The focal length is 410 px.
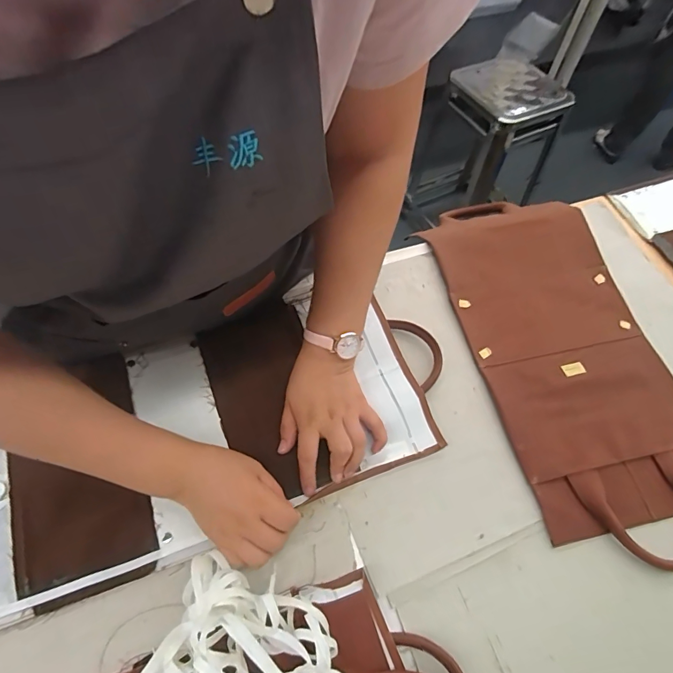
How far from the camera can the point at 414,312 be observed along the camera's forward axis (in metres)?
0.535

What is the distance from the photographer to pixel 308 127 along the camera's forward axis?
0.749 feet

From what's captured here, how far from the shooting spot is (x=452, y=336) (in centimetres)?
52.3

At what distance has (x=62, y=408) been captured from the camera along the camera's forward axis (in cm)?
31.9

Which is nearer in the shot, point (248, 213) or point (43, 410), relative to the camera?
point (248, 213)

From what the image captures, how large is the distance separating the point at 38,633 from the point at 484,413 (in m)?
0.489

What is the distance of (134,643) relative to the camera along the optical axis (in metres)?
0.332

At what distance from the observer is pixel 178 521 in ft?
1.272

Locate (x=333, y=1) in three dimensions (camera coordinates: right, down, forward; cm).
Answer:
(-0.1, -15.5, 20.9)

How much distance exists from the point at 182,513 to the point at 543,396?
426 millimetres

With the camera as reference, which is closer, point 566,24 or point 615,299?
point 615,299

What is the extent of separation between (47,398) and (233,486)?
161 millimetres

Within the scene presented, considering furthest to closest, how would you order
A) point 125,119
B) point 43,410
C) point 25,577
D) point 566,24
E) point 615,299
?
point 566,24 → point 615,299 → point 25,577 → point 43,410 → point 125,119

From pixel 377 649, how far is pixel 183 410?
304 millimetres

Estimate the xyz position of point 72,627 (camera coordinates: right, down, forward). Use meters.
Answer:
(-0.236, 0.261, 0.337)

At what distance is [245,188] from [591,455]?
1.457ft

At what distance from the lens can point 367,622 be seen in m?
0.340

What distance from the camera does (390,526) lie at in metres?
0.399

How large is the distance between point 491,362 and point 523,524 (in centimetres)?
19.0

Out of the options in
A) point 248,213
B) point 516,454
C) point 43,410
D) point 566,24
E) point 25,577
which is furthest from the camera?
point 566,24

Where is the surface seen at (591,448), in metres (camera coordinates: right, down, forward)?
(0.286, 0.127, 0.443)

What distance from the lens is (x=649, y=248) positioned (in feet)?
2.039
